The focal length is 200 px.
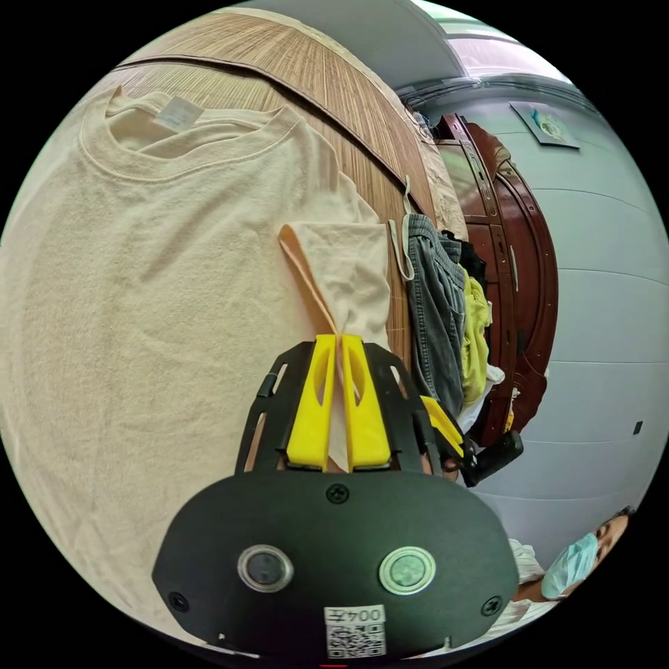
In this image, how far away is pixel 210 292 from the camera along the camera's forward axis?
0.397ft

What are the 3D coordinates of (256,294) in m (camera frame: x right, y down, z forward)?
(-0.067, -0.039, 0.152)

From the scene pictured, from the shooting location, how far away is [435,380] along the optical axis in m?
0.412

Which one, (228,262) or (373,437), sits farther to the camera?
(228,262)

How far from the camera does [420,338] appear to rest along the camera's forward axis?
1.302 feet

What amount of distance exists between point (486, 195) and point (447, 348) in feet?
4.400

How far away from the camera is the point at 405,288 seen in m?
0.383

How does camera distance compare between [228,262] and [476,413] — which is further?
[476,413]

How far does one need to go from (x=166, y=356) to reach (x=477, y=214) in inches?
60.99

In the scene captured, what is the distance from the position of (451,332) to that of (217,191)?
450 mm

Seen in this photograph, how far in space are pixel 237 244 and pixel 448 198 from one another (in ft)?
4.238

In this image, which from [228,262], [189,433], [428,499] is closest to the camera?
[428,499]

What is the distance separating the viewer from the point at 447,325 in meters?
0.384

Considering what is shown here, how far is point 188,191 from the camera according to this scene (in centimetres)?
9.5

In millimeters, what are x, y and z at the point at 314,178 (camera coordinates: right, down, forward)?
(-27, -192, 184)

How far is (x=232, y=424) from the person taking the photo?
5.27 inches

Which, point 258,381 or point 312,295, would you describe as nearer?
point 258,381

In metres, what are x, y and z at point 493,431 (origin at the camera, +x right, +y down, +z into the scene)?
(1.082, 0.623, 1.025)

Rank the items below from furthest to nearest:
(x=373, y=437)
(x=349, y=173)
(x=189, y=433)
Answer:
1. (x=349, y=173)
2. (x=189, y=433)
3. (x=373, y=437)

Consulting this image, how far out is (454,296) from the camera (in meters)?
0.402

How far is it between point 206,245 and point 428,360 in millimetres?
427

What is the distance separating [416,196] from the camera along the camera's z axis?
0.481 metres

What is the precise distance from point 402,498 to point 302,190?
0.829 ft
